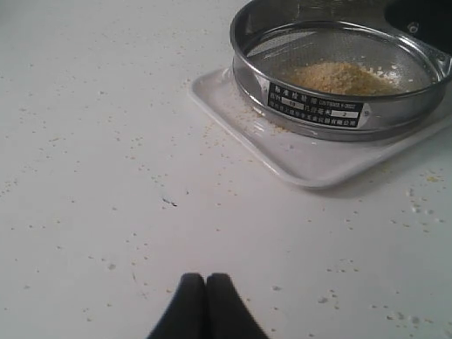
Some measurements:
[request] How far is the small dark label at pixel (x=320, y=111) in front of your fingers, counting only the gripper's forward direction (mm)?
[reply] 236 millimeters
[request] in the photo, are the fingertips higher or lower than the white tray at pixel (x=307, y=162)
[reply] Lower
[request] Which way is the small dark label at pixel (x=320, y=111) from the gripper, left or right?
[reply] Right
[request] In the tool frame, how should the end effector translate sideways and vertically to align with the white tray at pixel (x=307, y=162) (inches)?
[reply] Right 3.4 inches, then down 1.1 inches
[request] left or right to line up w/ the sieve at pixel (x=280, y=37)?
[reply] Right
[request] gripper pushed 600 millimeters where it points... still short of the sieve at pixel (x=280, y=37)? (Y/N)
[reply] N
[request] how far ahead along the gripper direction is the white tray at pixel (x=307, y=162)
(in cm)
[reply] 23.0 centimeters
